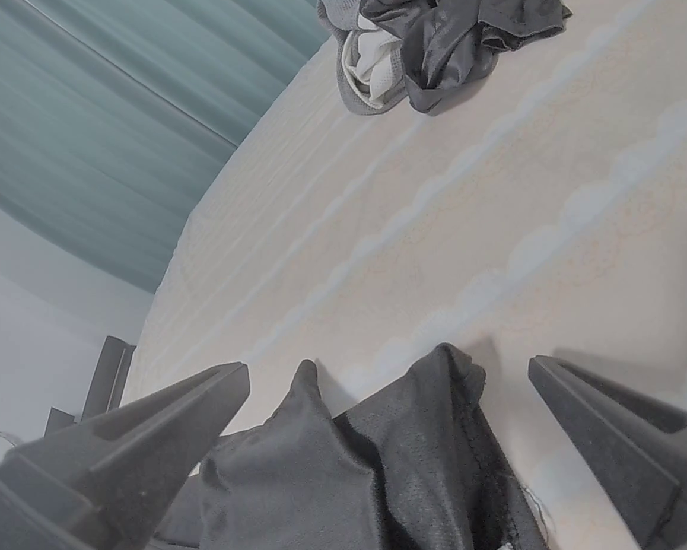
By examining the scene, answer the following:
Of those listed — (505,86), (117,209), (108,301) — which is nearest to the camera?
(505,86)

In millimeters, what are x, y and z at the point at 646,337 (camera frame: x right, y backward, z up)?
(94, -72, -25)

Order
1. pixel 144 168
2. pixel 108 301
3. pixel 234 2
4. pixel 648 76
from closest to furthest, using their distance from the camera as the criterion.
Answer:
pixel 648 76 → pixel 234 2 → pixel 144 168 → pixel 108 301

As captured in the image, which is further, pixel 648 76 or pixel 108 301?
pixel 108 301

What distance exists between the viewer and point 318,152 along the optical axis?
1.187 ft

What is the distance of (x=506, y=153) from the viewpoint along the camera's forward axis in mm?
141

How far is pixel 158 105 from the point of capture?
1267 mm

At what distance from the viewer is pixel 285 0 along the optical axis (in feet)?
3.211

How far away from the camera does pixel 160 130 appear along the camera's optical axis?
4.479 ft

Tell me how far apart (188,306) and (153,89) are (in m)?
1.285

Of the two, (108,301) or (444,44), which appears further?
(108,301)

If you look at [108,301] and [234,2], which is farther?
[108,301]

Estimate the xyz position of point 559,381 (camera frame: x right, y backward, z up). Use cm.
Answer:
(5.8, -7.3, -3.2)

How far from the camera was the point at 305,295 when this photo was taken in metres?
0.247

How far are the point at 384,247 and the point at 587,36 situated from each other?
0.187 m

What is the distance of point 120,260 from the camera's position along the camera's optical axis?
204.7cm

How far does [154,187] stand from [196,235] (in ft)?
3.283

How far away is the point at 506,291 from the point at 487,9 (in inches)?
7.52

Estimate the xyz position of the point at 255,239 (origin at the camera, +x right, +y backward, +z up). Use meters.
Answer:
(-0.118, -0.411, 0.045)

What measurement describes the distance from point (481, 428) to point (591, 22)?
0.232 m

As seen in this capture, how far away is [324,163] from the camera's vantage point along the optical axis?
334mm

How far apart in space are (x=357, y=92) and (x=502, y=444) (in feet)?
0.989

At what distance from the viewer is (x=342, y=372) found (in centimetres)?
18.1
